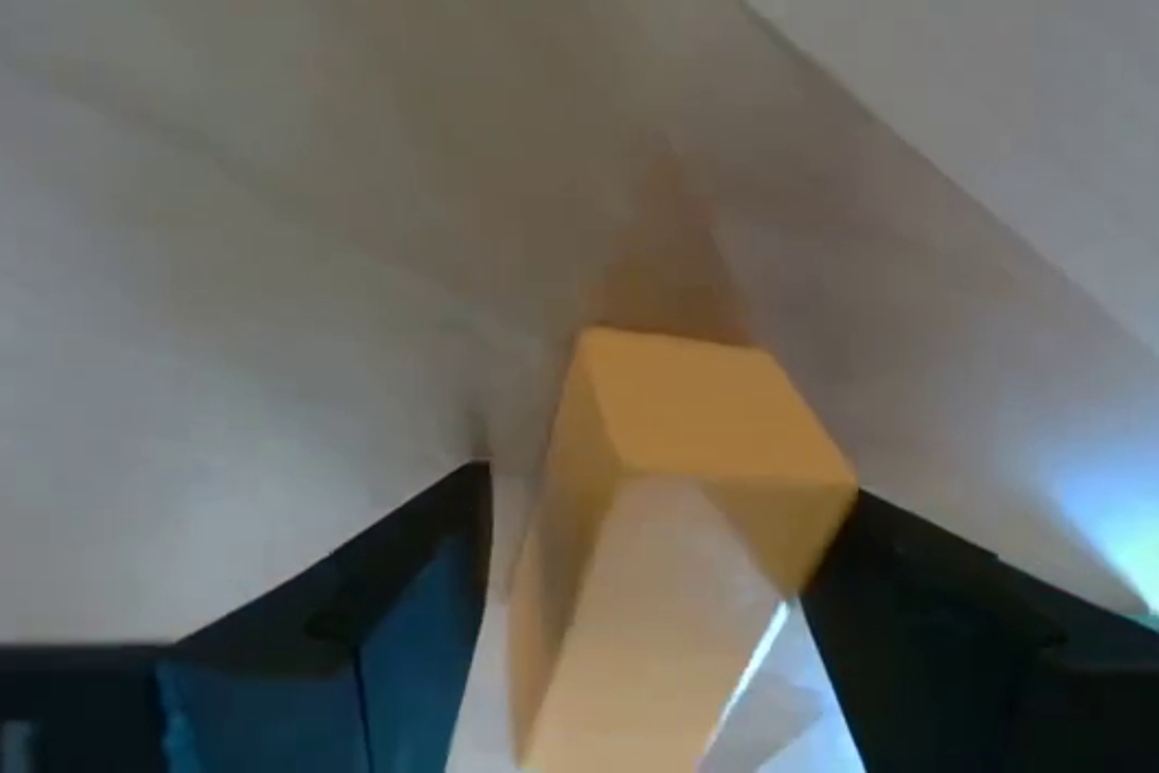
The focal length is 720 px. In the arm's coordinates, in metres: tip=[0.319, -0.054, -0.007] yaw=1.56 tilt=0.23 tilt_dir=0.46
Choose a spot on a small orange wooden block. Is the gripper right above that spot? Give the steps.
Small orange wooden block: at (677, 510)
Where the gripper would land: (642, 497)
Offset right in the image ≈ -0.001 m
Offset up in the image ≈ 0.018 m
Image right, in the arm's axes = (cos(yaw), sin(yaw)) = (cos(1.56), sin(1.56)) = (0.011, 1.000)
Image up, in the arm's axes = (-sin(yaw), cos(yaw)) = (-1.000, 0.011)
Move = offset right × image right + offset up × image up = -0.001 × (0.011, 1.000) + 0.018 × (-1.000, 0.011) = (-0.018, -0.001) m
New position = tip + move = (0.319, -0.054) + (-0.018, -0.001) = (0.301, -0.055) m
Distance to move = √((-0.018)² + (-0.001)²) = 0.018 m
Lined up (within 0.02 m)? 0.018 < 0.02, so yes
